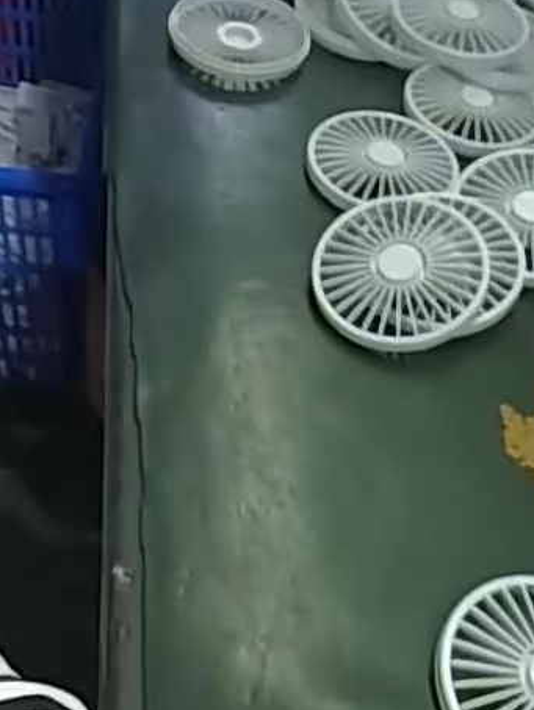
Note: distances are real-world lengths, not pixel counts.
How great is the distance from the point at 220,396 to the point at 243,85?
0.805 ft

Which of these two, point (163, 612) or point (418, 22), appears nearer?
point (163, 612)

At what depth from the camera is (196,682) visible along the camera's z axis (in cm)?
33.9

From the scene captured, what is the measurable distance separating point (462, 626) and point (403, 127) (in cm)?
32.0

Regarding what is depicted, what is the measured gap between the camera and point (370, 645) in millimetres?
354

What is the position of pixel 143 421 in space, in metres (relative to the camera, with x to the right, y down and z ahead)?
(-0.057, 0.031, 0.418)

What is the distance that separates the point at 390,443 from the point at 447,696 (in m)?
0.127

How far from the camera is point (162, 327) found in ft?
1.488

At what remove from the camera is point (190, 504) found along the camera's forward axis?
15.30 inches

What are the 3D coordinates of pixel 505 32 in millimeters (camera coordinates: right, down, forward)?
(153, -207, 594)

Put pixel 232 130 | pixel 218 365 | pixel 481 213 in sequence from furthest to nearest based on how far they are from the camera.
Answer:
pixel 232 130 → pixel 481 213 → pixel 218 365

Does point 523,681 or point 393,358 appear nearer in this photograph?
point 523,681

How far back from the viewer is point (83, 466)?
122.5cm

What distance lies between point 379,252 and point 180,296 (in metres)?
0.104

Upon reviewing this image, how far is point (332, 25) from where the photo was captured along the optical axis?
0.620 metres

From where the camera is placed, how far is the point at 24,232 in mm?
1045

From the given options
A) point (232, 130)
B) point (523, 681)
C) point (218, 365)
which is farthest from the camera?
point (232, 130)

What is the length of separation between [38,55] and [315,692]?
1.207 meters

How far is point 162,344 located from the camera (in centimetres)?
44.7

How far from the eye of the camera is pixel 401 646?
13.91 inches

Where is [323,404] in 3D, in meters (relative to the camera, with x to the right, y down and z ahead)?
(0.027, 0.024, 0.434)

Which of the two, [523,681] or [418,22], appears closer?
[523,681]

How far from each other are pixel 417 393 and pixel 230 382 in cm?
9.2
